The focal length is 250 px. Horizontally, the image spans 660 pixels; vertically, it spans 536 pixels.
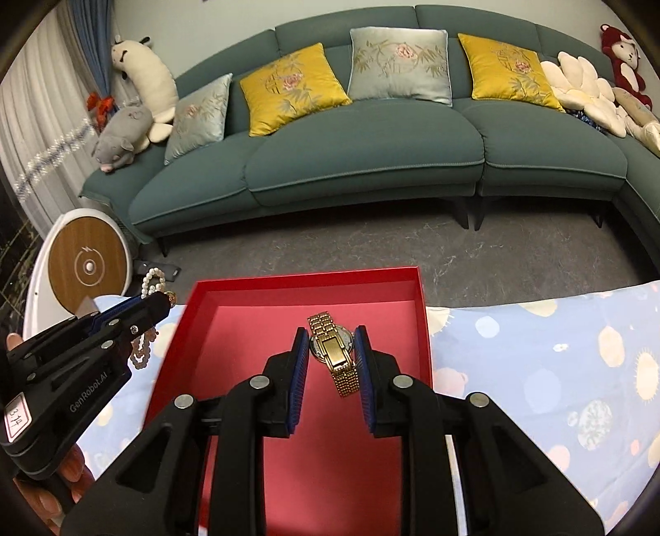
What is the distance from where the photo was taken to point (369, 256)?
2.728ft

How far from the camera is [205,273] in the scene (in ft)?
3.254

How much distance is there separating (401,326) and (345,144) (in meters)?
0.562

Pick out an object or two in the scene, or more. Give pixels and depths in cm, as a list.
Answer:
- red box [248, 330]: 26.3 cm
- gold watch [333, 351]: 12.5 cm

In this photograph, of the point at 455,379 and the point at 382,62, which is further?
the point at 382,62

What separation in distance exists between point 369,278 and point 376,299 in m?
0.032

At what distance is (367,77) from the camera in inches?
30.68

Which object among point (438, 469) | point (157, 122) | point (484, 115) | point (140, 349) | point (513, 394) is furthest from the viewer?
point (157, 122)

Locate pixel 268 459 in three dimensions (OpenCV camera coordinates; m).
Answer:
(-0.052, 0.163, 0.165)

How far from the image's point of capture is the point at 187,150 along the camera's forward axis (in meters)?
0.990

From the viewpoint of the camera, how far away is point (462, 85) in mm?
733

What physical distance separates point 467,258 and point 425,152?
1.182 feet

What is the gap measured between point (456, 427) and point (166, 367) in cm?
24.9

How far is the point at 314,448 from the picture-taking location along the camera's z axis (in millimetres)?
167

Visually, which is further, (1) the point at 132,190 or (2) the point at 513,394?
(1) the point at 132,190

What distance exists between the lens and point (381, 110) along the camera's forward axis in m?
0.705

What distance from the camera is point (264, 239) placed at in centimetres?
104.0

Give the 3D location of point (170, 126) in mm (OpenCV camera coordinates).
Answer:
(-873, -770, 1031)
